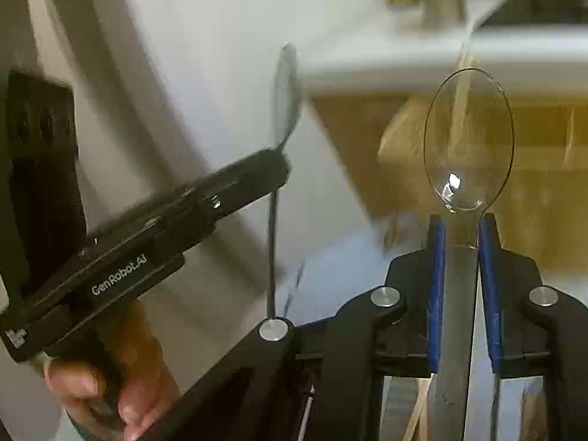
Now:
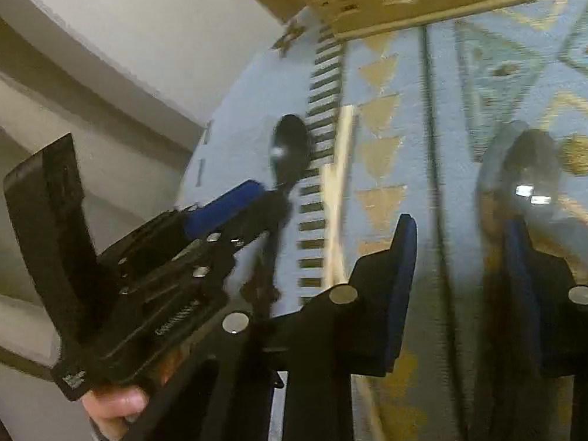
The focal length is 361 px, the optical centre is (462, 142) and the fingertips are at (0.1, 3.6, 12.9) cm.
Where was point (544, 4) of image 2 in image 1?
[583, 283]
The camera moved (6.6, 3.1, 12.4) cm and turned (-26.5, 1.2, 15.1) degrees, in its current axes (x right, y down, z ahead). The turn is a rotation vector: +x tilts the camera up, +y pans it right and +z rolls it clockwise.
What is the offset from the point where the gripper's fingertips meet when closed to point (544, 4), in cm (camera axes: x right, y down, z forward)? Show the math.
Match in image 1: (583, 283)
Lens distortion: too large to triangulate
Estimated depth ≈ 18.6 cm
Right of the camera ≈ 4.5 cm
Down from the camera ≈ -7.6 cm
From the fingertips = (right, down, depth) − fingertips = (4.5, -7.6, 18.6) − (0.1, 3.6, 12.9) = (4.4, -11.2, 5.7) cm
Between the fingers? no
